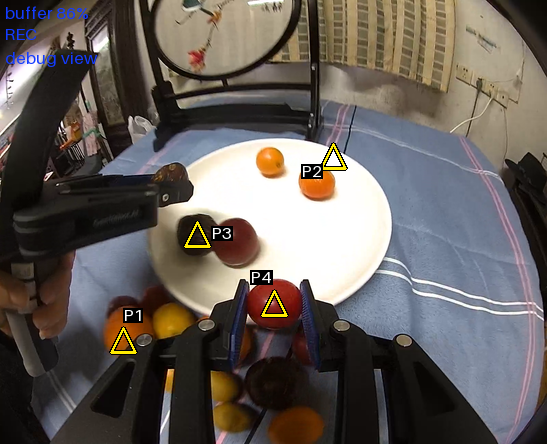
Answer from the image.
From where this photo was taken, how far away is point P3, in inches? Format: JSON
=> {"result_in": 7.5}
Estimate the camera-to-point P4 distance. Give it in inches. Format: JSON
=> {"result_in": 4.1}
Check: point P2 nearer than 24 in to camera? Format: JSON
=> {"result": true}
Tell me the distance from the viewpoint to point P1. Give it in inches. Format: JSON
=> {"result_in": 4.1}
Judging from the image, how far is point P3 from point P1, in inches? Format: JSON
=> {"result_in": 4.7}
